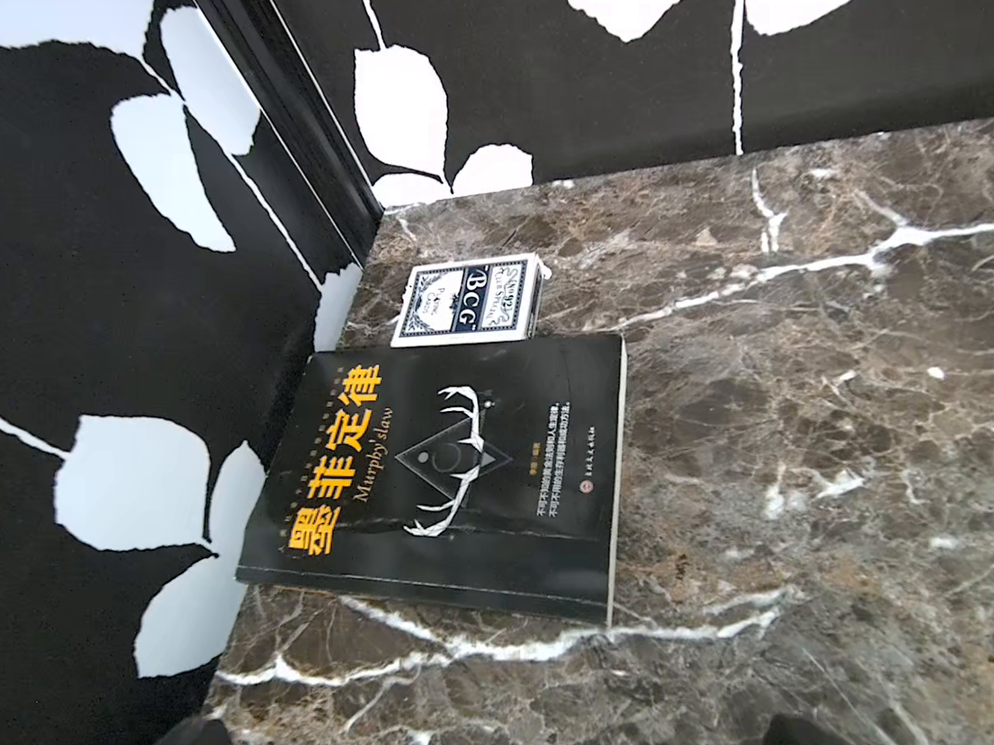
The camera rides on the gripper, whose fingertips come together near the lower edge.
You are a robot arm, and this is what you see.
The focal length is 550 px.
Input: Is the black paperback book on the gripper's line, within 4 cm?
Output: No
Input: Along the gripper's forward direction, how far do the fingertips have left to the black paperback book?
Output: 19.4 cm forward.
